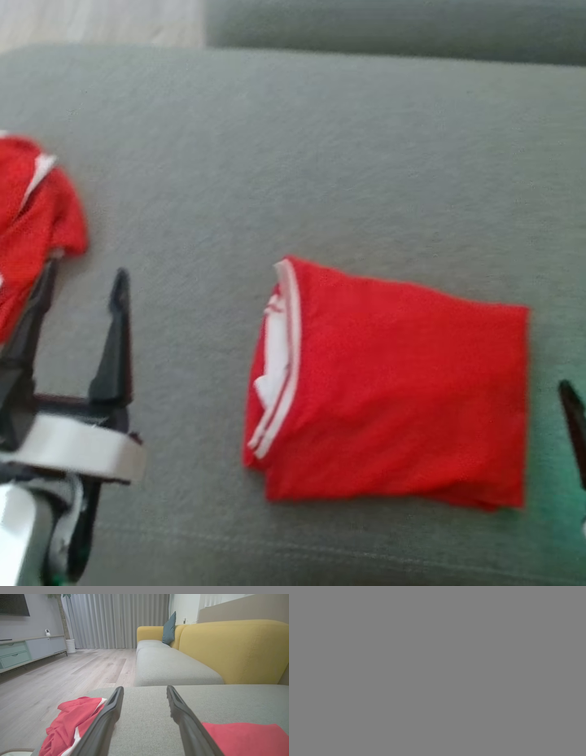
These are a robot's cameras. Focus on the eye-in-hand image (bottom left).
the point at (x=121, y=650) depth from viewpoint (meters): 3.44
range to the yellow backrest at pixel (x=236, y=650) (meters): 0.65
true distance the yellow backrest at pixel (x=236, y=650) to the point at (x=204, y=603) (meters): 1.41
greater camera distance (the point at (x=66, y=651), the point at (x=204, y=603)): point at (x=66, y=651)
